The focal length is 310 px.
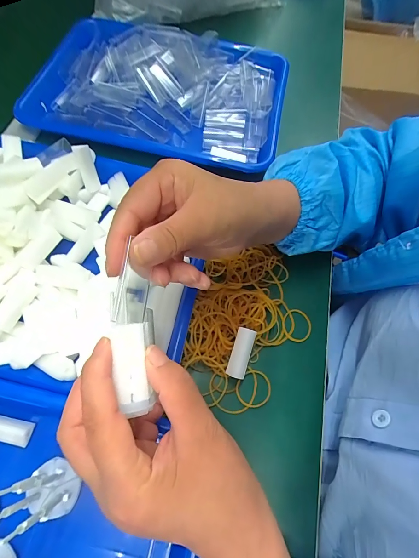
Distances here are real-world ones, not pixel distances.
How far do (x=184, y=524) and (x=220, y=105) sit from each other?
452 mm

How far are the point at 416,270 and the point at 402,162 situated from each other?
0.11 metres

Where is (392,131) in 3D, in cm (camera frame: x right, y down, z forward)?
(19.1, -15.5, 32.4)

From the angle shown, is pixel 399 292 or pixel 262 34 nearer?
pixel 399 292

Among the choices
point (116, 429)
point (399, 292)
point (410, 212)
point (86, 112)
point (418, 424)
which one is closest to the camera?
point (116, 429)

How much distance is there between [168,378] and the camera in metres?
0.17

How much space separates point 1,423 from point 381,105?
3.449 feet

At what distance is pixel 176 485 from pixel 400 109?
108.2 centimetres

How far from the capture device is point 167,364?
0.598ft

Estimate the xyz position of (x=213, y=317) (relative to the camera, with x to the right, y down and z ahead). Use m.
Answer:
(0.004, 0.036, 0.290)

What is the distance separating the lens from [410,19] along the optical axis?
3.769 ft

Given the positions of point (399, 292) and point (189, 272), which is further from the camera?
point (399, 292)

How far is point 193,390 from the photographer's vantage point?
17.8cm

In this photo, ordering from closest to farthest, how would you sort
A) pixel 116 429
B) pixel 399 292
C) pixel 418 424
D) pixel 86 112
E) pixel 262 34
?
pixel 116 429 < pixel 418 424 < pixel 399 292 < pixel 86 112 < pixel 262 34

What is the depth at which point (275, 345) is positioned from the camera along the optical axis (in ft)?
1.00

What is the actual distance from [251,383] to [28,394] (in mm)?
190

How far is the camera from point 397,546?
17.3cm

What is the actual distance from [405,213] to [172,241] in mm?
237

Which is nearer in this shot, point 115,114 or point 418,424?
point 418,424

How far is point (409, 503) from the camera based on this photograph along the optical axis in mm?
171

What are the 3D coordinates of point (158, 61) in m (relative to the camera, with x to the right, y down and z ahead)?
(-0.069, -0.294, 0.417)

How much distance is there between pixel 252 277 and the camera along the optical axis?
0.33 metres

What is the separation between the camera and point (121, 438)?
0.15 m
